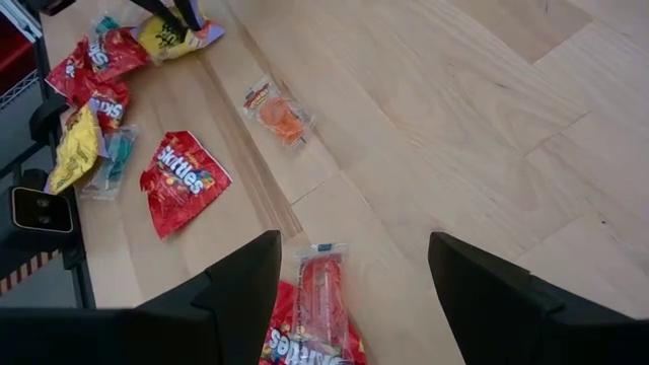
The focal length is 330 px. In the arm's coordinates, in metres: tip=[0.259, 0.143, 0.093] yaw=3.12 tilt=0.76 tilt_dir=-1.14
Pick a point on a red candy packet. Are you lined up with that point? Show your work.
Red candy packet: pixel (186, 178)
Where the gripper would land if it went straight down: (405, 262)
Gap right in the image ≈ -0.167 m
Gap up in the image ≈ 0.068 m
Image right, in the arm's axes = (cos(yaw), sin(yaw)) = (cos(3.12), sin(3.12)) = (-1.000, 0.022)
Image up, in the arm's axes = (-sin(yaw), cos(yaw)) = (-0.022, -1.000)
Move = gap right × image right + gap up × image up = -0.167 × (-1.000, 0.022) + 0.068 × (-0.022, -1.000) = (0.166, -0.072) m
Target = tip + move = (0.259, 0.143) + (0.166, -0.072) = (0.425, 0.071) m
Length of the move = √(0.166² + (-0.072)²) = 0.181 m
Lined up (within 0.02 m)? 0.181 ≥ 0.02, so no
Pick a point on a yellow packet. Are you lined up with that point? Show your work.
Yellow packet: pixel (79, 148)
Where the gripper would land if it went straight down: (405, 262)
Gap right in the image ≈ -0.287 m
Gap up in the image ≈ 0.108 m
Image right, in the arm's axes = (cos(yaw), sin(yaw)) = (cos(3.12), sin(3.12)) = (-1.000, 0.022)
Image up, in the arm's axes = (-sin(yaw), cos(yaw)) = (-0.022, -1.000)
Move = gap right × image right + gap up × image up = -0.287 × (-1.000, 0.022) + 0.108 × (-0.022, -1.000) = (0.285, -0.114) m
Target = tip + move = (0.259, 0.143) + (0.285, -0.114) = (0.544, 0.029) m
Length of the move = √(0.285² + (-0.114)²) = 0.307 m
Lined up (within 0.02 m)? 0.307 ≥ 0.02, so no
